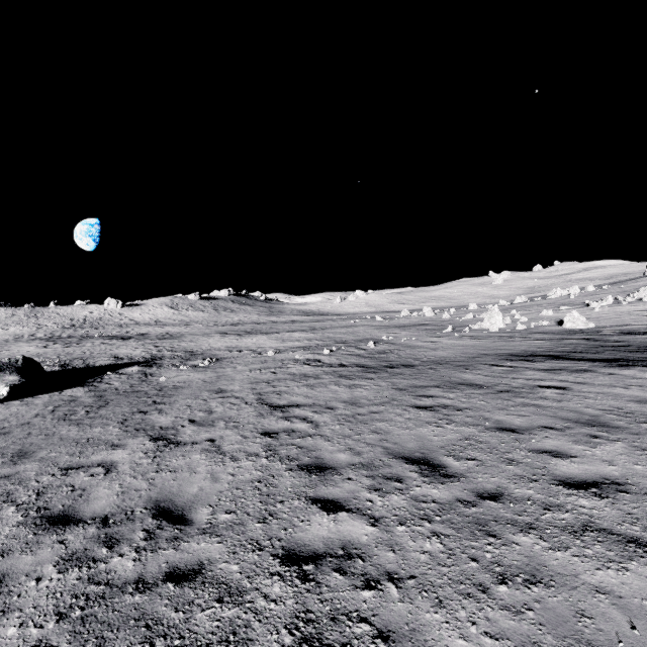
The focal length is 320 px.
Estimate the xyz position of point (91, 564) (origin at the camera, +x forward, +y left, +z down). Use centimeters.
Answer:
(392, 281, 292)

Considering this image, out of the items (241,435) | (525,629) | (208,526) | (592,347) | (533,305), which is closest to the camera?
(525,629)

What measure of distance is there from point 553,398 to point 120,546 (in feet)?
32.3

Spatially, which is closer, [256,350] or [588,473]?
[588,473]

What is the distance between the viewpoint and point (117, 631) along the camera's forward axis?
9.95ft

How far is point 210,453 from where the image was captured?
688cm

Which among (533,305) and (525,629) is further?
(533,305)

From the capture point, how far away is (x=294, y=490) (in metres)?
5.16

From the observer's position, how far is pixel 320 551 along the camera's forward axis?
3.82 metres

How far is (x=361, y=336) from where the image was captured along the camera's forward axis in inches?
1136

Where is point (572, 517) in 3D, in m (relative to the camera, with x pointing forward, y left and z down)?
(4.07, -3.14, 2.44)

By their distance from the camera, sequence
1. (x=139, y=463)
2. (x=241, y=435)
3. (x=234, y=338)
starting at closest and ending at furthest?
1. (x=139, y=463)
2. (x=241, y=435)
3. (x=234, y=338)

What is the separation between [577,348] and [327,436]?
14949mm

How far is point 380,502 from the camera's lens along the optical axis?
467cm

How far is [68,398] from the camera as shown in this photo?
1409cm

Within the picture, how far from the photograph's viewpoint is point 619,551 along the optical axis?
3.49 m

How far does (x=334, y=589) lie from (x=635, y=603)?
2.73 m

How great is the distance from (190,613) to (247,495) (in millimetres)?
1971

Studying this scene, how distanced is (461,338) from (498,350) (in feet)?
19.7

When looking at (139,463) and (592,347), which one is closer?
(139,463)

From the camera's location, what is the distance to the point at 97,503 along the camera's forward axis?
5.27 m

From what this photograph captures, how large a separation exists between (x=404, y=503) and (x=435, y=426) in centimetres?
309

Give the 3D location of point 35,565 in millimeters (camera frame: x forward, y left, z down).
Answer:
(3984, 3542, 2982)
